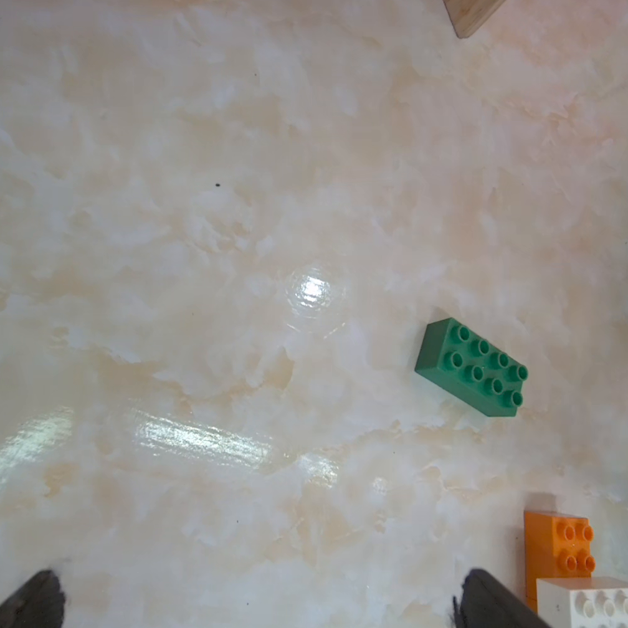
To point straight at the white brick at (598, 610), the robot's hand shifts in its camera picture down.
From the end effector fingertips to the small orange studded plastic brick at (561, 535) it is 238 millimetres.
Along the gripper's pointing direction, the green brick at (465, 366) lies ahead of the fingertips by 153 millimetres.
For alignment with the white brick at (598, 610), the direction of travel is right.
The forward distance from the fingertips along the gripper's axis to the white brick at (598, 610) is 77 millimetres.
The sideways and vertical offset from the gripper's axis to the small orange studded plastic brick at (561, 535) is 175 millimetres right and 114 millimetres down.
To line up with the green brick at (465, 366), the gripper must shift right.
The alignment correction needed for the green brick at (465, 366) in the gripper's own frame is 117 millimetres right and 29 millimetres down.
